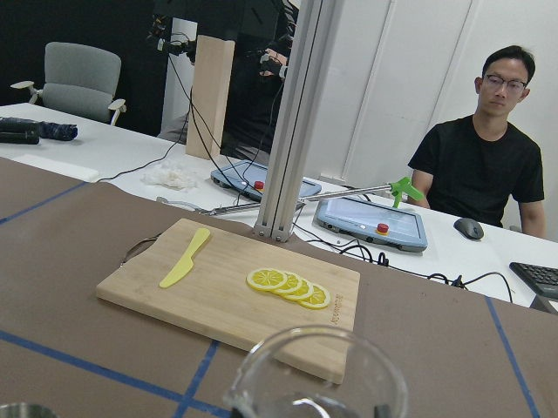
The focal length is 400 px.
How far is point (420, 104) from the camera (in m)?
2.411
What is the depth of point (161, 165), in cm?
117.9
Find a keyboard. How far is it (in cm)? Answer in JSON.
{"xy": [541, 279], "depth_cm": 102.3}
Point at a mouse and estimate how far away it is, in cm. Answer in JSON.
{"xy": [472, 230], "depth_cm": 122.8}
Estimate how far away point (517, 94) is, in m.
1.556
